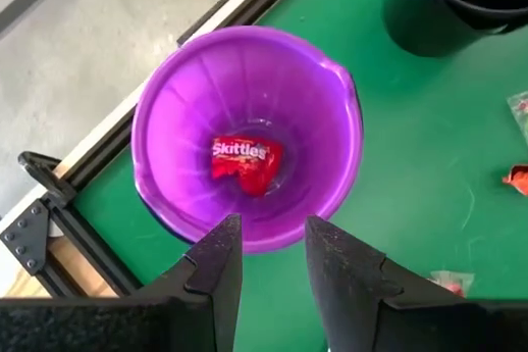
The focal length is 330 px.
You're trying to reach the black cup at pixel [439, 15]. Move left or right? right
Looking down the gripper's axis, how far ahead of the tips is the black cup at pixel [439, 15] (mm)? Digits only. 216
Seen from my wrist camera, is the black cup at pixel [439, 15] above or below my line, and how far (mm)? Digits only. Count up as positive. 86
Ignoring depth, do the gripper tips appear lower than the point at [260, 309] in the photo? no
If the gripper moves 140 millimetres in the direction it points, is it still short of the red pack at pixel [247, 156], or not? yes
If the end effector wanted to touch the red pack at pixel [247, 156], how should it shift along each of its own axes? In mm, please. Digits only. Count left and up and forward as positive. 8, -47, 232
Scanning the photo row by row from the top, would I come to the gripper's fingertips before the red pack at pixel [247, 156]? no
